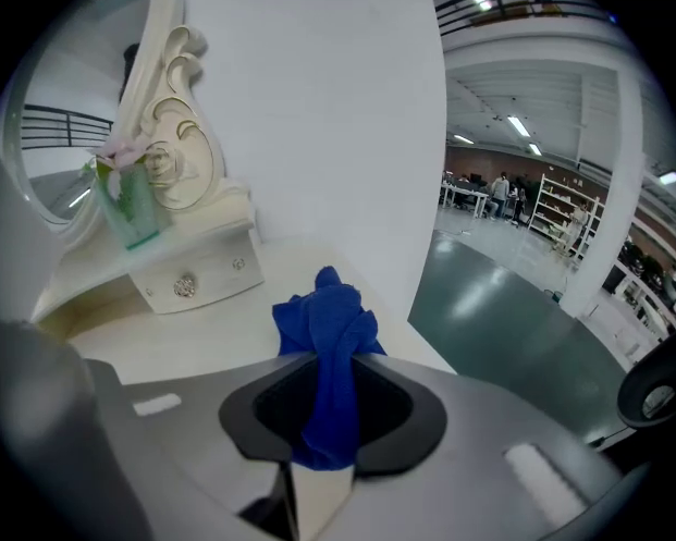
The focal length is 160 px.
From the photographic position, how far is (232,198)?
0.219 metres

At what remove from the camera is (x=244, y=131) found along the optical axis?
0.636 ft

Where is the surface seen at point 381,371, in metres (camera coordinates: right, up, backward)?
(0.023, -0.053, -0.077)

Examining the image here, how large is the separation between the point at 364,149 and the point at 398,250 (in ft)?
1.019

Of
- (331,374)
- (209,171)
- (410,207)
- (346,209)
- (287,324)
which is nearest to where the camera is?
(331,374)

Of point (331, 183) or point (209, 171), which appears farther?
point (331, 183)

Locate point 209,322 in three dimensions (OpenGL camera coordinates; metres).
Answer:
(-0.148, -0.061, -0.155)

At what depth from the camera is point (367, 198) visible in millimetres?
342

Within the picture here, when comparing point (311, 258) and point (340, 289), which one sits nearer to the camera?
point (340, 289)

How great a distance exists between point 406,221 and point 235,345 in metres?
0.474

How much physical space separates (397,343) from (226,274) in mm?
199

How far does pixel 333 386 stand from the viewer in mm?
92

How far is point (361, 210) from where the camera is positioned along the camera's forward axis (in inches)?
13.92

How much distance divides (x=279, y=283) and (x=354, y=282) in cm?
10.1

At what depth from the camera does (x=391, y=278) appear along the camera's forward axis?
553 mm

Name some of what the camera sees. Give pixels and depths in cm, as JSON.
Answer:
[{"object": "blue cloth", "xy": [330, 318], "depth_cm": 11.3}]

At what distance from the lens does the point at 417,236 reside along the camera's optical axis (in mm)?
502

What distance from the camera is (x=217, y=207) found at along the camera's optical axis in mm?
210
